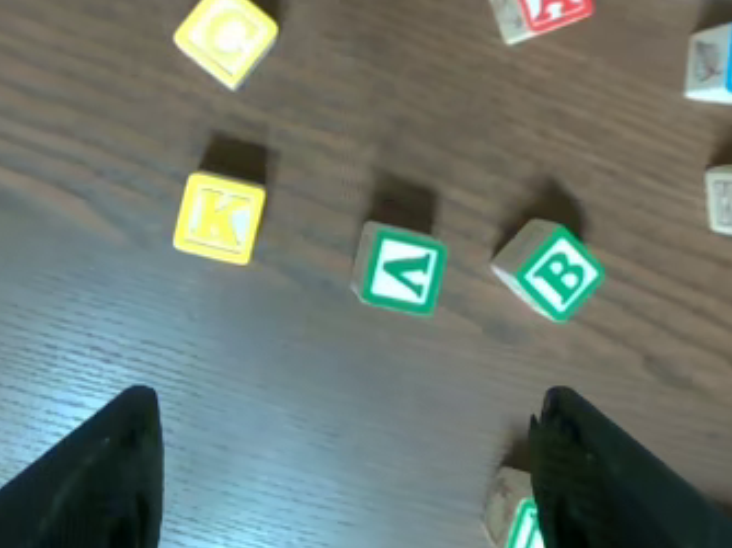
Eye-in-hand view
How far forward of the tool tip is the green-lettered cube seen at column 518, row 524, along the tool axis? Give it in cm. Approximately 13.1 centimetres.
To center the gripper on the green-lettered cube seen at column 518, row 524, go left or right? It's right for the green-lettered cube seen at column 518, row 524.
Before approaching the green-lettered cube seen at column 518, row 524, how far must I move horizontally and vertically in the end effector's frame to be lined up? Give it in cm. The gripper should go 7.4 centimetres to the right and 18.8 centimetres down.
